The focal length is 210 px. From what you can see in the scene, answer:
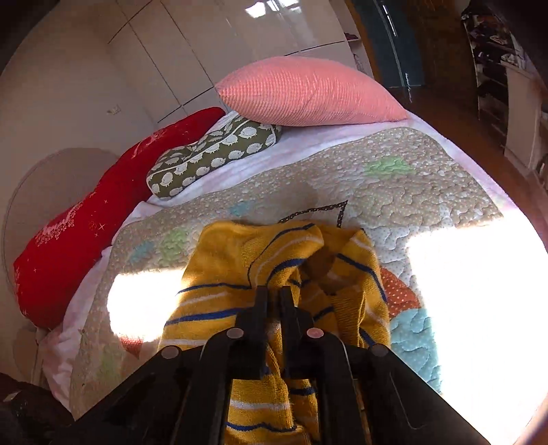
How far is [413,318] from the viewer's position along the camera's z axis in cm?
14.7

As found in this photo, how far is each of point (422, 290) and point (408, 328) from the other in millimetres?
40

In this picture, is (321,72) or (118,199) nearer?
(321,72)

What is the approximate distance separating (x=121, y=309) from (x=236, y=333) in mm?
418

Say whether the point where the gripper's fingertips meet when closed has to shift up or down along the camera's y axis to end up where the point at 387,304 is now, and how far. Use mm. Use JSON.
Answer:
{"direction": "down", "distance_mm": 28}

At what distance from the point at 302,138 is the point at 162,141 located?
0.65 meters

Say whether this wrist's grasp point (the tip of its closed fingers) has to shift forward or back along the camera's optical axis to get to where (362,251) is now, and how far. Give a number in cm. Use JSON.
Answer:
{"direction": "forward", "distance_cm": 6.5}

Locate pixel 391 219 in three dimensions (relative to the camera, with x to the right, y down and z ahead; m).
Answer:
(0.143, -0.019, 0.218)

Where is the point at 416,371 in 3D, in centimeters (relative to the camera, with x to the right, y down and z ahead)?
(12.3, 11.4, 11.7)

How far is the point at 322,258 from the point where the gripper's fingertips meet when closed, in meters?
0.10

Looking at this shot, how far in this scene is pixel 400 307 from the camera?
159 millimetres

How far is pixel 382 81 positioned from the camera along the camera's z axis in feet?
5.97

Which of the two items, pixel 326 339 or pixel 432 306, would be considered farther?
pixel 432 306

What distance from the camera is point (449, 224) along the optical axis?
17.3cm

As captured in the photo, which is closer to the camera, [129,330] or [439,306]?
[439,306]

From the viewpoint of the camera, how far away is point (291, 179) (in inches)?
14.43

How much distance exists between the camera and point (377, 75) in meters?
1.74

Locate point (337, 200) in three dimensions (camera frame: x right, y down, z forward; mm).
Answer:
(90, -47, 269)

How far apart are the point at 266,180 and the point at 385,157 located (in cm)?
22.9

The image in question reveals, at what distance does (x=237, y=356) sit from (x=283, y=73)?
0.41 meters

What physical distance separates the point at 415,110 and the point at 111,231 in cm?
241.0

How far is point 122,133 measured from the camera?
149.6 cm

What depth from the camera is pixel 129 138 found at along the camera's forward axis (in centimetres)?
159.4

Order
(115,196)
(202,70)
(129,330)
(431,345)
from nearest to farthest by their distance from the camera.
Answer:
(431,345), (129,330), (115,196), (202,70)

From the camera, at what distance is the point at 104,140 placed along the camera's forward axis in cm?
130.5

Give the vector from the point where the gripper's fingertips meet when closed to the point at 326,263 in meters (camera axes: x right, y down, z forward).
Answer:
(0.056, -0.009, 0.077)

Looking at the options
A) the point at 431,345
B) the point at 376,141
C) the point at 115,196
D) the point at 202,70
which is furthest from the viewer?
the point at 202,70
